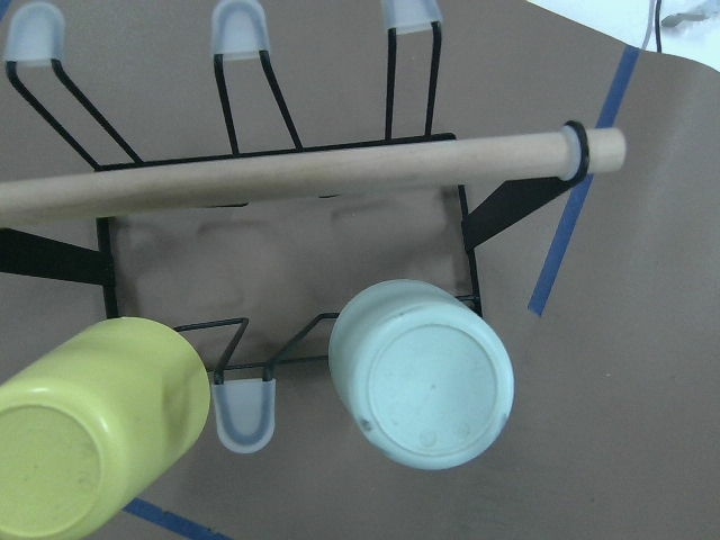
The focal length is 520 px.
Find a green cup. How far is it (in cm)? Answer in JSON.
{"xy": [424, 375], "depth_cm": 17.9}
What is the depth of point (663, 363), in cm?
33.5
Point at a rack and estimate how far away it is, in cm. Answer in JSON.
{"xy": [491, 216], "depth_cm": 26.5}
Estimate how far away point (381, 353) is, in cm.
17.9
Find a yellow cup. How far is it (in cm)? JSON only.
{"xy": [95, 428], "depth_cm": 16.9}
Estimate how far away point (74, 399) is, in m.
0.171
